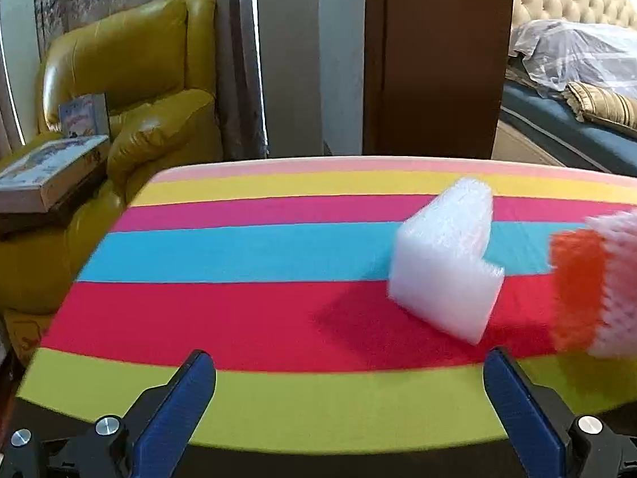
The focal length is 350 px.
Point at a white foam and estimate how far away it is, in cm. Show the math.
Location: (441, 276)
Edge pixels: (397, 232), (503, 272)
Size in pixels = sqrt((503 - 397)**2 + (272 - 232)**2) = 113 px
Physical size ~ 5.9 cm
Depth = focal length * physical size / size in pixels = 350 * 5.9 / 113 = 18.3 cm
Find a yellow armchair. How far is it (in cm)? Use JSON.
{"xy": [148, 56], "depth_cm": 96.6}
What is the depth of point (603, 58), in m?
1.146
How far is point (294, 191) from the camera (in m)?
0.308
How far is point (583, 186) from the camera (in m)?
0.330
